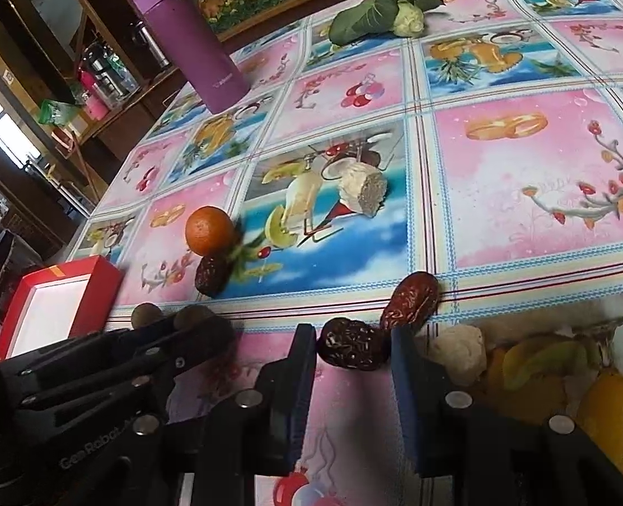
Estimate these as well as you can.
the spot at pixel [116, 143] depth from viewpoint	151.2 cm.
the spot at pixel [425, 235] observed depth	16.3 cm.
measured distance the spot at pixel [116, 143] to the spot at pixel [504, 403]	188.3 cm.
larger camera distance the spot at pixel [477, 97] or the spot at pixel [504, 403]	The spot at pixel [477, 97].
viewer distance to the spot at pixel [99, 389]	10.5 cm.
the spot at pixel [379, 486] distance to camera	10.6 cm.
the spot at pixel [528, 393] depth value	9.9 cm.
